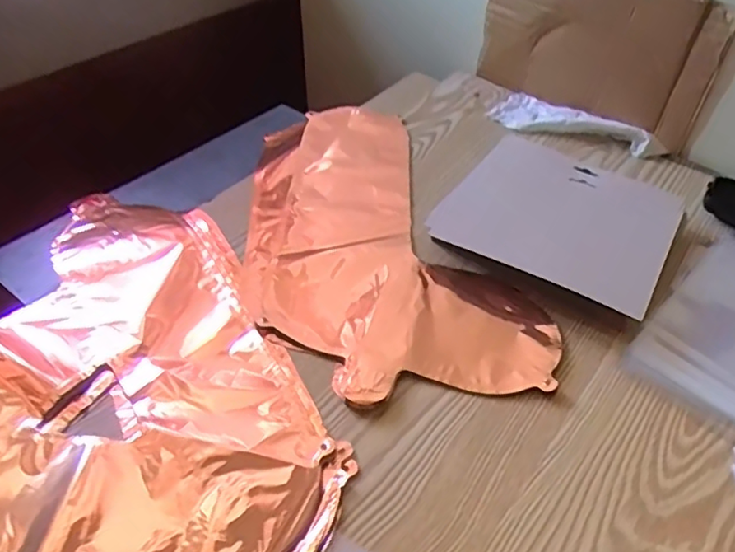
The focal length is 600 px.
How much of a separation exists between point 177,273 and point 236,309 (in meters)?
0.068

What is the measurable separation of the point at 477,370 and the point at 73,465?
297 mm

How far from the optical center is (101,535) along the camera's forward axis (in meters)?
0.373

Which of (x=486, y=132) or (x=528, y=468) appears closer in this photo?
(x=528, y=468)

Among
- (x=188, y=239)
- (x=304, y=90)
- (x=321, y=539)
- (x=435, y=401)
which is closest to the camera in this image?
(x=321, y=539)

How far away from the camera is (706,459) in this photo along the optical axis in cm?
42.3

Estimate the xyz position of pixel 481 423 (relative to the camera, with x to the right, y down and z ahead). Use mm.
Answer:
(85, 109, 442)

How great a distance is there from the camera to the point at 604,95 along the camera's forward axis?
0.748 m

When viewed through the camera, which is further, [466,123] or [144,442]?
[466,123]

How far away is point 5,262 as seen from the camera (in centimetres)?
60.0

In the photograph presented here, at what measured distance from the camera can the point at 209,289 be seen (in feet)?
1.749

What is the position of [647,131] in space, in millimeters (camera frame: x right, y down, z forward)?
(331, -171, 699)

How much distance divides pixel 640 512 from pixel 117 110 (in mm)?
756

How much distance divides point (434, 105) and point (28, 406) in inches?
22.63

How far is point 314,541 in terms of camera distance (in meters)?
0.375

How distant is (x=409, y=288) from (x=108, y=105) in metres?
0.498

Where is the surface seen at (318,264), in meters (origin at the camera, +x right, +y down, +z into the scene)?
(-0.045, -0.010, 0.555)

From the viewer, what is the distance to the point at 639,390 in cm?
46.2

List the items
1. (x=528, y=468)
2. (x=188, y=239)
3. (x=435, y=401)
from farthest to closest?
(x=188, y=239) > (x=435, y=401) > (x=528, y=468)

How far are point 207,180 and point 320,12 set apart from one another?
486 mm

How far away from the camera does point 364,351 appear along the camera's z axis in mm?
478

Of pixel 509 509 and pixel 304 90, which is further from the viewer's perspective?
pixel 304 90

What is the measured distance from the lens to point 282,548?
36.9 centimetres
